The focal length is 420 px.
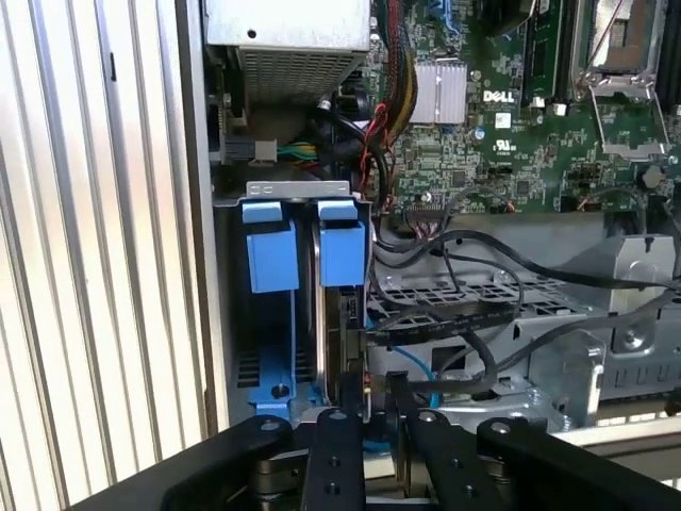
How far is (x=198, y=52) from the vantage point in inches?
5.89

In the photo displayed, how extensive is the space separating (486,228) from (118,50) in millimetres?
314

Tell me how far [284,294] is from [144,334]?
11.5 centimetres

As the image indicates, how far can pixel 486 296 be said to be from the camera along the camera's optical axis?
332 millimetres

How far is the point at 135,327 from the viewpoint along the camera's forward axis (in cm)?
32.6

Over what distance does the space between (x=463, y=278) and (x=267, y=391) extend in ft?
0.680

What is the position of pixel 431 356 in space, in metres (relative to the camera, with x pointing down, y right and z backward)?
(0.062, 0.060, -0.275)

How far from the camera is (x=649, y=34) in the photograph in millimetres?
340

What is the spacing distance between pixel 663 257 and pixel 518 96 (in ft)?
0.519

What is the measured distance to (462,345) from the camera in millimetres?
278

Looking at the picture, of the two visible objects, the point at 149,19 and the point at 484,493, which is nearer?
the point at 484,493

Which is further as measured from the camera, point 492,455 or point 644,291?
point 644,291

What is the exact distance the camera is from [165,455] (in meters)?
0.349

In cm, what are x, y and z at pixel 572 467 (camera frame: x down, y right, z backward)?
(4.1, 4.6, -8.2)

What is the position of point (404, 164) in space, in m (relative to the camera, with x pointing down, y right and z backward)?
(-0.074, 0.050, -0.325)

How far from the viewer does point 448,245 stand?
14.27 inches

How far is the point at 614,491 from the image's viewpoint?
0.245 feet

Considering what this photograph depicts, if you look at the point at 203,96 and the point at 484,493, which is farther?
the point at 203,96

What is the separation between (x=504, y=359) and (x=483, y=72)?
0.214 meters

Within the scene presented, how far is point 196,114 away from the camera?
154mm

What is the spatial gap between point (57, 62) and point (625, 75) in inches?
16.91

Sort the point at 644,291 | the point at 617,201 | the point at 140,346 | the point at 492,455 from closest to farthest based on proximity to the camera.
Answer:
the point at 492,455, the point at 644,291, the point at 140,346, the point at 617,201

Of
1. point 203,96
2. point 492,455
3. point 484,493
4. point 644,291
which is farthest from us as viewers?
point 644,291
